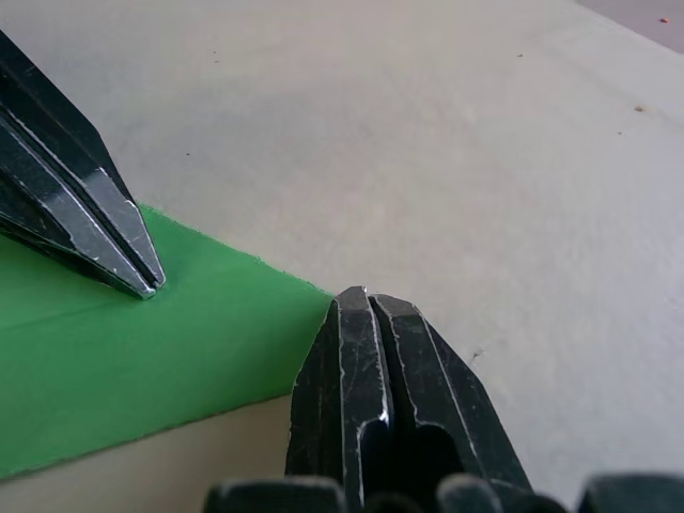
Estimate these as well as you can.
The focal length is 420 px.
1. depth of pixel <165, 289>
10.3 centimeters
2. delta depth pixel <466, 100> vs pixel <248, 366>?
6.1 centimeters
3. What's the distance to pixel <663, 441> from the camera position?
9.0 centimeters
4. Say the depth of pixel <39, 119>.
9.3 centimeters
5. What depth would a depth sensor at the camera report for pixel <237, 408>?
8.9 centimeters
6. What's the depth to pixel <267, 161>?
13.4 centimeters
